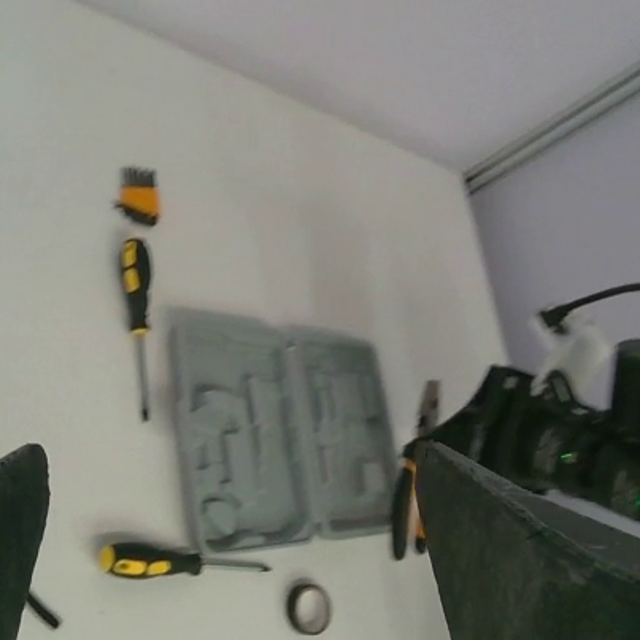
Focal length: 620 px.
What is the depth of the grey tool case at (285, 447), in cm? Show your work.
Physical size: about 20.0 cm
Endpoints: (274, 329), (295, 542)
Size in pixels = sqrt((295 - 274)^2 + (542 - 329)^2) = 214 px
Distance from the camera = focal length * physical size / size in pixels = 620 * 20.0 / 214 = 57.9 cm
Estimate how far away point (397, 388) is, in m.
0.712
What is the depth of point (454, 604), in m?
0.124
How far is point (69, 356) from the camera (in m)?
0.483
